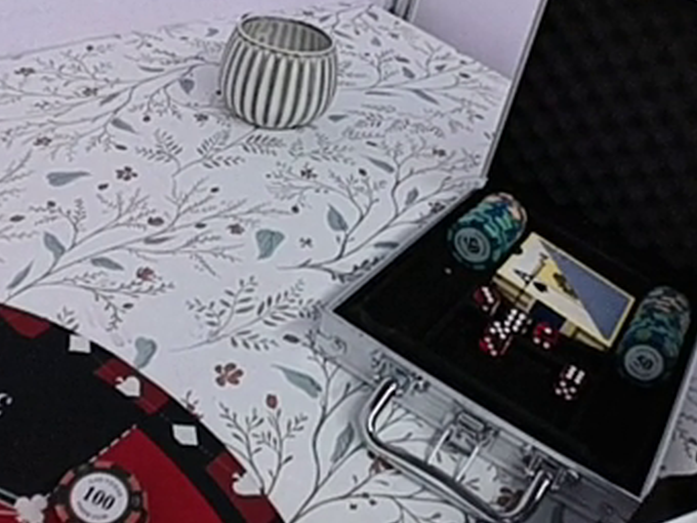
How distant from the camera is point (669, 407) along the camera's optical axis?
15.23 inches

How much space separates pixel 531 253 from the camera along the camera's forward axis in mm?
476

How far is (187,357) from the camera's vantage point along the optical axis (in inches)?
15.06

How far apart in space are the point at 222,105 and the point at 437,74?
0.899 feet

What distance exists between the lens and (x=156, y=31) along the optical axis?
2.297 feet

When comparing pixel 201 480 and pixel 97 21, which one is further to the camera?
pixel 97 21

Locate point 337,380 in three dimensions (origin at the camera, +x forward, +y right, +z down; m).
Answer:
(0.393, -0.007, 0.067)

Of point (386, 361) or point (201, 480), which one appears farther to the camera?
point (386, 361)

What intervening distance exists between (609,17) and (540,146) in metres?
0.112

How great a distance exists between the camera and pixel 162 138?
546 mm

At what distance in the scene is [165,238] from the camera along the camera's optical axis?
0.455 m

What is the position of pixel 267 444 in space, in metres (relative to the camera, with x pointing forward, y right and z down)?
(0.350, -0.043, 0.093)

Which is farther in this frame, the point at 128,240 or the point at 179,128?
the point at 179,128

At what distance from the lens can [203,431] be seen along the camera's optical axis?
0.345 metres

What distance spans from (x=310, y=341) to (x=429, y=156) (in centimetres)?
26.2

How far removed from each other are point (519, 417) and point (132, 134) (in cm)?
37.4

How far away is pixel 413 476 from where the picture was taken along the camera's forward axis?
0.350 m

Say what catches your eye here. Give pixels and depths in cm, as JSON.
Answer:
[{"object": "open silver case", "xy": [441, 423], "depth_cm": 37.1}]
